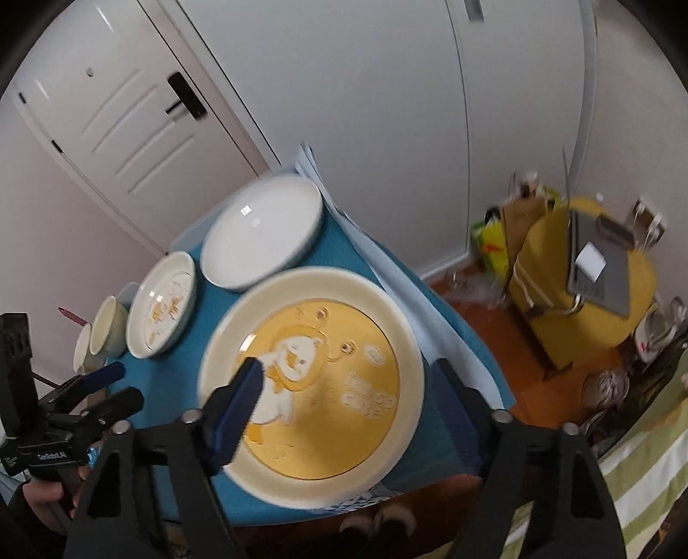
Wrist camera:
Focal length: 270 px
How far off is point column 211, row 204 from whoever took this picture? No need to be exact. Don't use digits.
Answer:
one hundred twenty-four centimetres
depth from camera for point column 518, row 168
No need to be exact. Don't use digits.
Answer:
seventy centimetres
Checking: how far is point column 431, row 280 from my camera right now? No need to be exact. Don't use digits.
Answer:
one hundred three centimetres
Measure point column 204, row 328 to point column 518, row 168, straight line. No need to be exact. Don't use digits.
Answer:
one hundred centimetres
